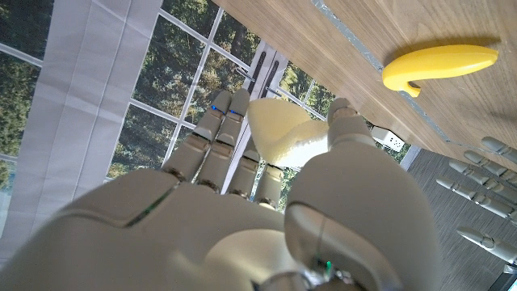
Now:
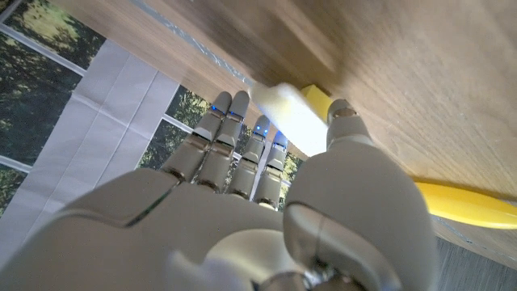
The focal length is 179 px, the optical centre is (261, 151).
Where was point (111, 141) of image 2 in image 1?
[111, 37]
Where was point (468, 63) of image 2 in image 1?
out of view
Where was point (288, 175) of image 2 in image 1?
[289, 85]
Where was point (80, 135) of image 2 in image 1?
[79, 28]
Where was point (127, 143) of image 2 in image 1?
[127, 40]
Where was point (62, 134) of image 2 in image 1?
[61, 26]
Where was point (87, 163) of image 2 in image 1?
[94, 60]
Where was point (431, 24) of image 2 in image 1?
out of view
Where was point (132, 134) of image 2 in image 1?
[131, 31]
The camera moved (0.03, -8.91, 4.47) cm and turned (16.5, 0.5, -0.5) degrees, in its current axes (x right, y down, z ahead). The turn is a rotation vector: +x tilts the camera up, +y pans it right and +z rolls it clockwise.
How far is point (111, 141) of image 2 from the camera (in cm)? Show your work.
Same point in image 1: (111, 37)
Lens distortion: small, but non-square pixels can throw off triangulation
Depth ≈ 38.3 cm
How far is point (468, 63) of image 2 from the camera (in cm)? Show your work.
Same point in image 1: out of view, so can't triangulate
Depth ≈ 8.2 cm
